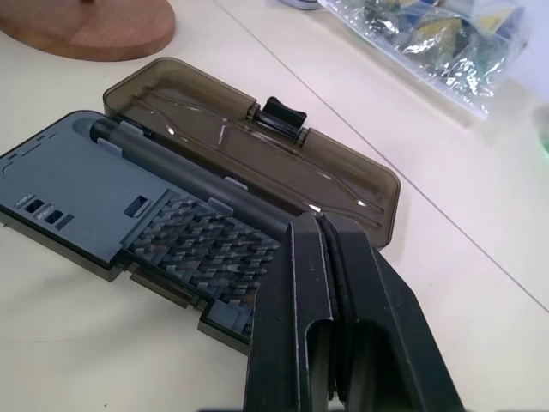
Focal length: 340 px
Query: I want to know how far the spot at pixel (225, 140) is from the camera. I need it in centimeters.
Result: about 23.8 cm
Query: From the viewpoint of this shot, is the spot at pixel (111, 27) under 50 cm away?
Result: yes
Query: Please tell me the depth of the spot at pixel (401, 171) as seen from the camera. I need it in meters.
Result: about 0.295 m
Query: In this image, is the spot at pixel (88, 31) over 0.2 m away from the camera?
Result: yes
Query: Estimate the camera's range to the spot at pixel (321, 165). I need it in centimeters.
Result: about 25.6 cm
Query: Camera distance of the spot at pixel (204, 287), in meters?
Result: about 0.158 m
